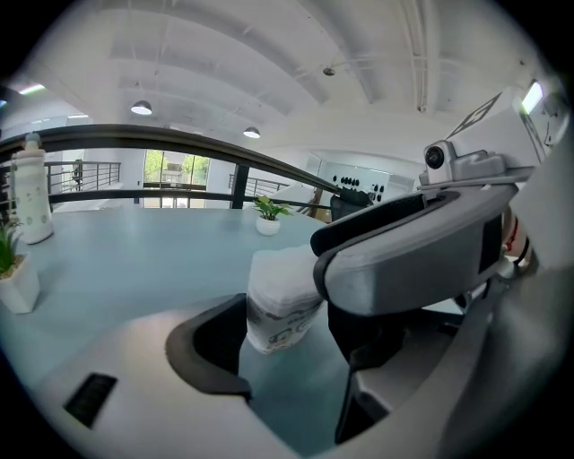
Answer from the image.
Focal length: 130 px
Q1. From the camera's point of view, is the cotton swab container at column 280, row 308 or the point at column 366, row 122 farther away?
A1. The point at column 366, row 122 is more distant.

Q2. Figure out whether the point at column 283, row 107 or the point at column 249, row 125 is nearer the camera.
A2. The point at column 283, row 107.

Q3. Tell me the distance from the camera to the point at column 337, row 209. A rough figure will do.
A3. Around 1.3 metres.

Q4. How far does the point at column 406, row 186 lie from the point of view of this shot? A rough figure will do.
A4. The point at column 406, row 186 sits about 3.4 metres away.

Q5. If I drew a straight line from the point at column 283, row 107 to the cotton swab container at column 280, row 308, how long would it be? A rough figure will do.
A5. Roughly 5.2 metres.

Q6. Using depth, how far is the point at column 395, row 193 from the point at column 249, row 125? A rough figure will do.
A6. Somewhere around 5.9 metres.

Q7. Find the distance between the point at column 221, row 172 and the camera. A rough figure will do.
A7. Close to 5.4 metres.

